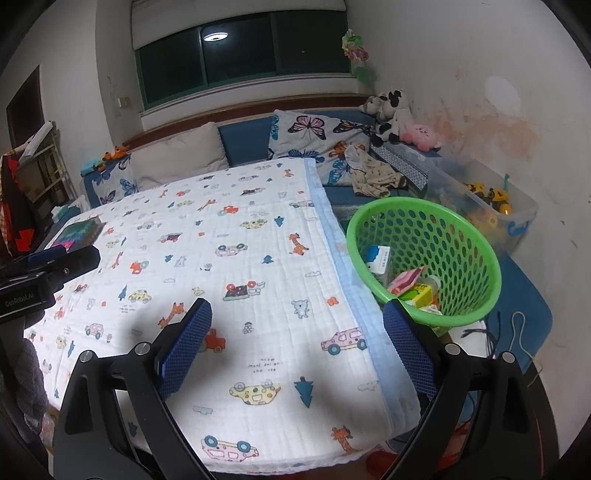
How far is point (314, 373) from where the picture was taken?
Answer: ~195 millimeters.
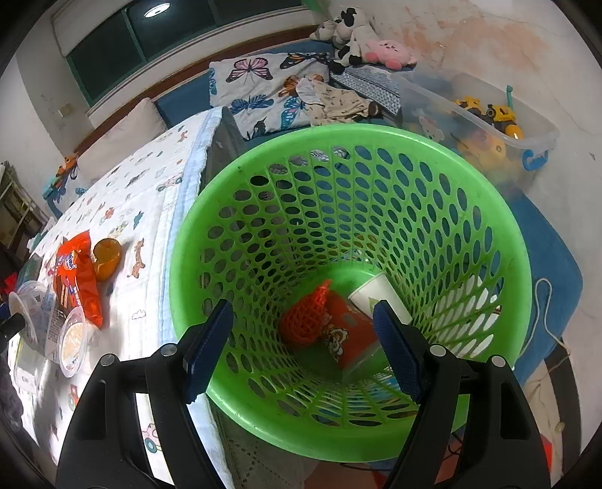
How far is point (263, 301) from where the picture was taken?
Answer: ~281 millimeters.
